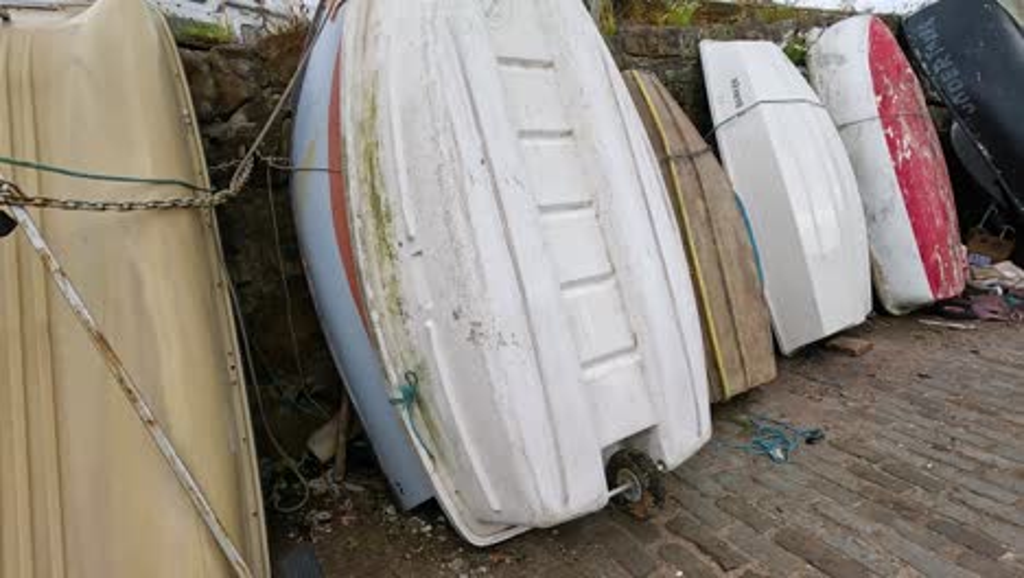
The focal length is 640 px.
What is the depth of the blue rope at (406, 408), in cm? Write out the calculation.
Edges: (405, 371), (424, 459)
Actual size ~ 24.0 cm
Size in pixels = sqrt((424 - 405)**2 + (459 - 371)**2) = 90 px
Distance from the camera = focal length * actual size / size in pixels = 640 * 24.0 / 90 = 170.7 cm
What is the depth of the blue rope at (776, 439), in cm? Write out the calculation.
Edges: (737, 419), (825, 437)
Actual size ~ 33.3 cm
Size in pixels = sqrt((825 - 737)**2 + (437 - 419)**2) = 90 px
Distance from the camera = focal length * actual size / size in pixels = 640 * 33.3 / 90 = 236.8 cm
